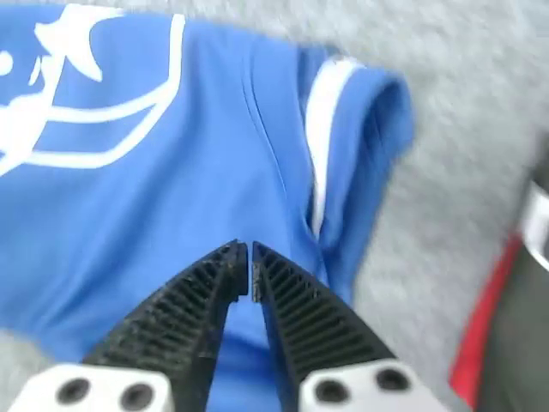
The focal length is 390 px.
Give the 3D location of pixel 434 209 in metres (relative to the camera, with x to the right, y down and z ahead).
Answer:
(0.077, 0.004, 0.184)

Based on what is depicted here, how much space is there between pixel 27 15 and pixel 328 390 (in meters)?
0.199

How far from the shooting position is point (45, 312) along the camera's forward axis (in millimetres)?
185

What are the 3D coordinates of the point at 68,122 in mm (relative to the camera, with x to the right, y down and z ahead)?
(-92, -36, 180)

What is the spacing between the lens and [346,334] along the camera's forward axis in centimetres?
9.3

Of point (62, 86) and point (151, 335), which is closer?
point (151, 335)

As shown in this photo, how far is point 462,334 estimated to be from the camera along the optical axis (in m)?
0.191

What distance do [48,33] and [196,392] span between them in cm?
16.9

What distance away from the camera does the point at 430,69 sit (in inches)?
6.92

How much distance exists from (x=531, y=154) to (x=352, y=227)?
8.7 centimetres

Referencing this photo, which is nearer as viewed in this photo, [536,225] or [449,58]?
[536,225]

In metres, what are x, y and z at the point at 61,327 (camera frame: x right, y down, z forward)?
(-0.099, 0.060, 0.186)

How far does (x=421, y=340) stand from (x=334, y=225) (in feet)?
0.259

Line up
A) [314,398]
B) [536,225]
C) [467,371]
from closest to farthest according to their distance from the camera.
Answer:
[314,398] → [536,225] → [467,371]

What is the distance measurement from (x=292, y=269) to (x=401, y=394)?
52mm

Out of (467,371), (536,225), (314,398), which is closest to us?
(314,398)

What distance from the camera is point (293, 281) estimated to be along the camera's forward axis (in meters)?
0.115

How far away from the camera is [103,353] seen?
8.5 cm

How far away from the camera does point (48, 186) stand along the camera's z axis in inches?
7.17

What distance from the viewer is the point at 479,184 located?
0.181 m

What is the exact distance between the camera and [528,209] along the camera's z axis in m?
0.150

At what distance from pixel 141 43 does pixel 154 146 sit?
0.046 metres

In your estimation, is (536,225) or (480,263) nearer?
(536,225)
